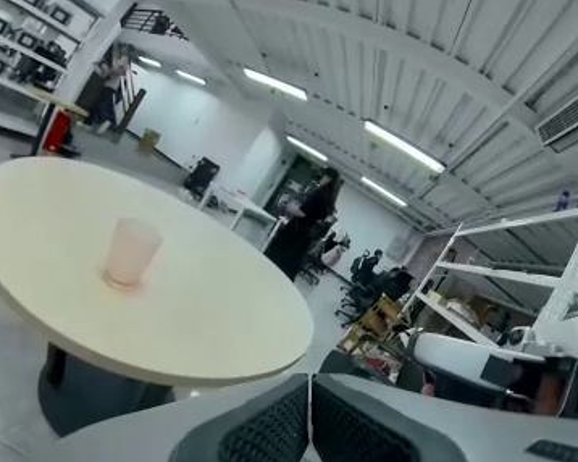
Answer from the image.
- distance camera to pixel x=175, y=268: 57 cm
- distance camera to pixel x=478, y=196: 342 cm
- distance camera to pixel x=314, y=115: 501 cm
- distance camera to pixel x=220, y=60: 453 cm
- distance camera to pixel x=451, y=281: 298 cm
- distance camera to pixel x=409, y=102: 280 cm
